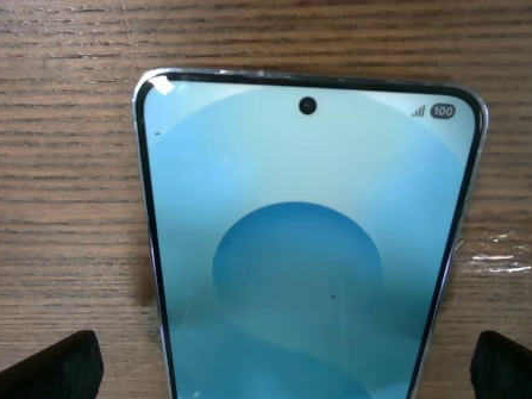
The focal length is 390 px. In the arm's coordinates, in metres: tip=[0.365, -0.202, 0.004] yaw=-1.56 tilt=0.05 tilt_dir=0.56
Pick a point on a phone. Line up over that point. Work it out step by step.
Phone: pixel (308, 262)
Where the gripper would land: (288, 334)
Gap right in the image: about 0.004 m
Gap up in the image: about 0.022 m
Image right, in the arm's axes = (cos(yaw), sin(yaw)) = (cos(-1.56), sin(-1.56)) = (0.011, -1.000)
Image up, in the arm's axes = (-sin(yaw), cos(yaw)) = (1.000, 0.011)
Move = gap right * image right + gap up * image up = 0.004 * (0.011, -1.000) + 0.022 * (1.000, 0.011) = (0.022, -0.004) m
Target = tip + move = (0.365, -0.202) + (0.022, -0.004) = (0.387, -0.206) m
Length of the move = sqrt(0.022^2 + (-0.004)^2) = 0.022 m
Already lined up (within 0.02 m)? 0.022 >= 0.02, so no
